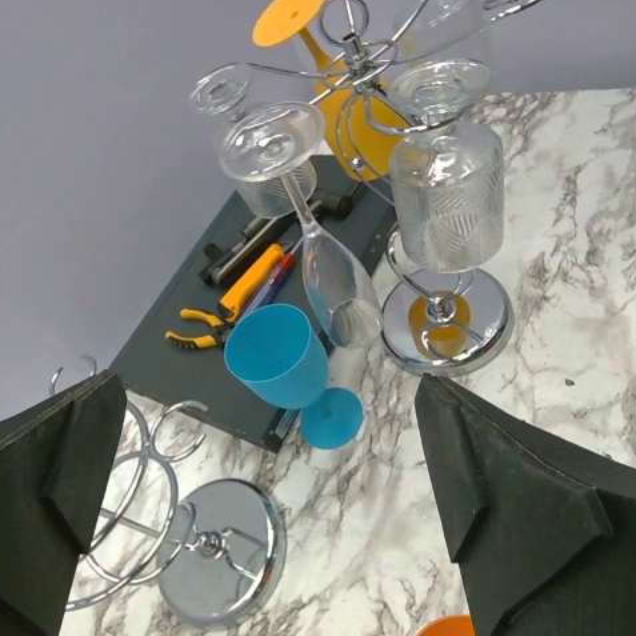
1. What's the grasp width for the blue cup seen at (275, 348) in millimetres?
103 millimeters
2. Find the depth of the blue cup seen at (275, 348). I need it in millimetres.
515 millimeters
